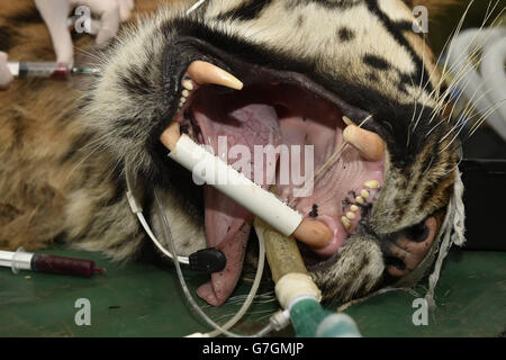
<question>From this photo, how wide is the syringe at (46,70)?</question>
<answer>The syringe at (46,70) measures 0.016m across.</answer>
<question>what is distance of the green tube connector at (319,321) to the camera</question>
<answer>In camera coordinates, the green tube connector at (319,321) has a depth of 0.706m.</answer>
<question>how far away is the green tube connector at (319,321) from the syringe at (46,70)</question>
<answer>A string stretched from the syringe at (46,70) to the green tube connector at (319,321) would measure 0.457m.</answer>
